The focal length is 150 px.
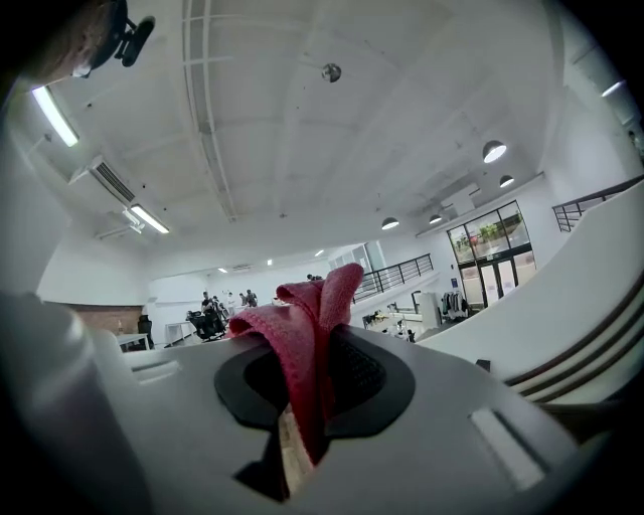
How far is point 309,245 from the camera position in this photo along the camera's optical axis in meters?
4.556

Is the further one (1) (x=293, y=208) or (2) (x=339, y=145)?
(1) (x=293, y=208)

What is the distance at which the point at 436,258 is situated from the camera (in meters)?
5.966

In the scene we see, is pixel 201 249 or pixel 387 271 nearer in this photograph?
pixel 201 249

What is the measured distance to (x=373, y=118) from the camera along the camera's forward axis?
2.043 m

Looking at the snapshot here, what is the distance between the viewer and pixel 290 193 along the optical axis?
3.622 metres

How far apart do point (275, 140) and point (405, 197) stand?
4.420 metres

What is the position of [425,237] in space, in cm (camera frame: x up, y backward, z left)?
(60.6, -636.9, -490.3)

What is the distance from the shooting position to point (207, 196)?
2641mm

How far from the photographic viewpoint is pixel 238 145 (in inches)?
78.04

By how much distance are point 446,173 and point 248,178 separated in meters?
5.363

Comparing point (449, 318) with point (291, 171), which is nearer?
point (291, 171)

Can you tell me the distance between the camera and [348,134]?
234.9cm

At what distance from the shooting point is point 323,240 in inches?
184.98

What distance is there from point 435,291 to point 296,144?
7781mm

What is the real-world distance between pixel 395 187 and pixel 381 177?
2.636ft

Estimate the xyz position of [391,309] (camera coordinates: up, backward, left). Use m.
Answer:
(-3.596, -8.479, -4.313)

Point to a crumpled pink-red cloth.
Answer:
[303,323]
